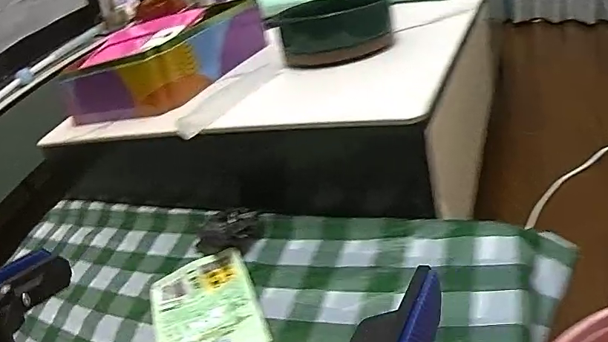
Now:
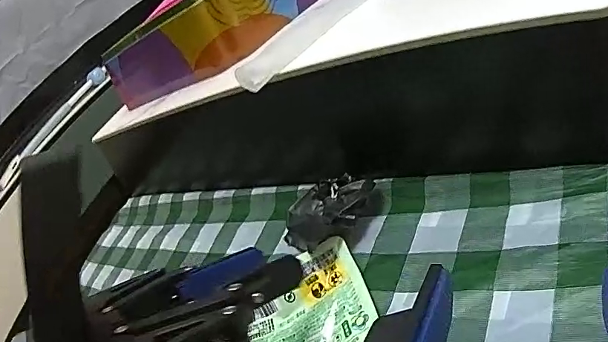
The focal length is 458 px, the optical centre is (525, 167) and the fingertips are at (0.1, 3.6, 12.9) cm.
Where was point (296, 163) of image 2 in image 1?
[206, 193]
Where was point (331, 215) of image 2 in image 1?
[229, 234]
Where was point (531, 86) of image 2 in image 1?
[367, 162]
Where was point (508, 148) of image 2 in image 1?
[354, 202]
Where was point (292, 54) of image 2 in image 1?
[215, 115]
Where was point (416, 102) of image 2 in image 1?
[295, 163]
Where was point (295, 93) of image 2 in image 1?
[213, 143]
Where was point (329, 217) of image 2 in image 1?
[228, 235]
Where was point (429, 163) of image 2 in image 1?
[301, 206]
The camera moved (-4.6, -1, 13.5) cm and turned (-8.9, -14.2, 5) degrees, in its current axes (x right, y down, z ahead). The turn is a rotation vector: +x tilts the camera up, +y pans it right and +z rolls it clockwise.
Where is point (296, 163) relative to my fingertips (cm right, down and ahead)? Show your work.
Same point in image 1: (206, 193)
Lens distortion: too large to triangulate
Estimated depth ~ 31.7 cm
Right of the camera ~ -17.4 cm
Down from the camera ~ -0.3 cm
Offset = (right, down, depth) - fingertips = (-17.4, -0.3, 31.7) - (0.1, 3.6, 12.9) = (-17.5, -3.9, 18.8) cm
Between the fingers? no
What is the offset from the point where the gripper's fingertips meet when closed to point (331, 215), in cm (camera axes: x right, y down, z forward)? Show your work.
Same point in image 1: (229, 234)
Lens distortion: too large to triangulate
Estimated depth ~ 27.4 cm
Right of the camera ~ -12.5 cm
Down from the camera ~ 3.1 cm
Offset = (right, down, depth) - fingertips = (-12.5, 3.1, 27.4) - (0.1, 3.6, 12.9) = (-12.6, -0.5, 14.5) cm
Between the fingers? no
